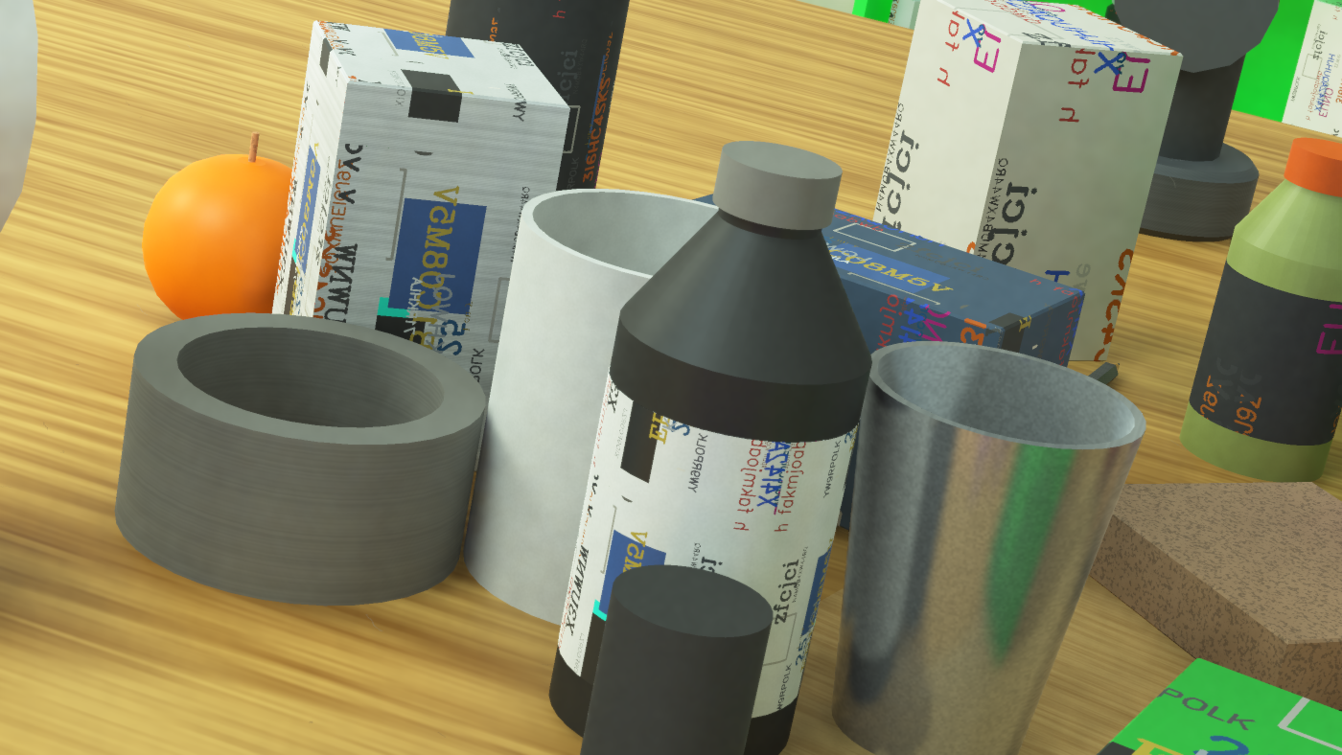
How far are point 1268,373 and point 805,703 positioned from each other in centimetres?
31.0

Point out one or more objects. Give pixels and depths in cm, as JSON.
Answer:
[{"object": "bottle", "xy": [1277, 331], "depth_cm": 95.9}]

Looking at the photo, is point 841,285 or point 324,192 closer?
point 841,285

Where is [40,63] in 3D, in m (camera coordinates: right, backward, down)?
(-0.282, -1.204, -0.141)

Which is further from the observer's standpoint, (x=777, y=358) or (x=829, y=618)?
(x=829, y=618)

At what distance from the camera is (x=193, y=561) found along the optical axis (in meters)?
0.73

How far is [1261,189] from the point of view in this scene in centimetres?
141.4

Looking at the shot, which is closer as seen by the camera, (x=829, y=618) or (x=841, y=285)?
(x=841, y=285)

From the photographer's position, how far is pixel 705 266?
2.142 feet

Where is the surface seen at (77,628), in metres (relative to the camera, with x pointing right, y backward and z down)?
(-0.154, -0.695, 0.065)

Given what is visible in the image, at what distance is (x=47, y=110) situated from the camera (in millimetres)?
1136

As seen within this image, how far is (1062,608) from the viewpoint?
692mm

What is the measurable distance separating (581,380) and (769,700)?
106 mm

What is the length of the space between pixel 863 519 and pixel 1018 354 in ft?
0.23

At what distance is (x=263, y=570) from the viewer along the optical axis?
72.8 cm

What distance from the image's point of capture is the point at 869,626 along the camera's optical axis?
697 millimetres

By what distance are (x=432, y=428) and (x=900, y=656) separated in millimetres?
146

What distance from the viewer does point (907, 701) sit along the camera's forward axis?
69.6 cm
